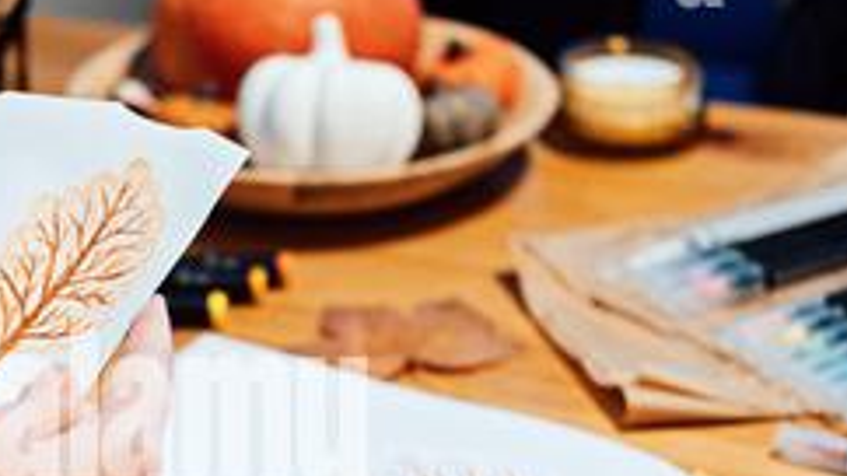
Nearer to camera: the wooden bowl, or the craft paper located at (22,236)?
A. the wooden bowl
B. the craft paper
B
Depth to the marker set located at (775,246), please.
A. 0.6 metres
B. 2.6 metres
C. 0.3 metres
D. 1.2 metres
D
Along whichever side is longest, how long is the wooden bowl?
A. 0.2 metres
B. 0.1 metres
A
